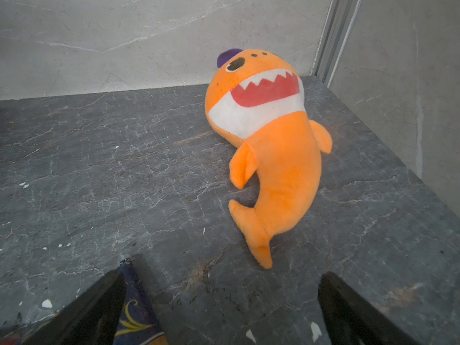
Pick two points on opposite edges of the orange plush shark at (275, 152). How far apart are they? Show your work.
Real size ~ 18.7 cm
Opposite edges: (250, 49), (293, 227)
Size in pixels = sqrt((293 - 250)**2 + (227 - 49)**2) = 183 px
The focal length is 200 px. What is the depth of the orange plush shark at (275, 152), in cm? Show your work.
Distance from the camera = focal length * real size / size in pixels = 200 * 18.7 / 183 = 20.4 cm
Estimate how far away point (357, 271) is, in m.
0.173
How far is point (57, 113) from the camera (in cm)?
34.1
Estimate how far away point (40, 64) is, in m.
0.371
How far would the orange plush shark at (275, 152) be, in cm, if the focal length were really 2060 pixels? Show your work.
Distance from the camera = focal length * real size / size in pixels = 2060 * 18.7 / 183 = 210.5 cm
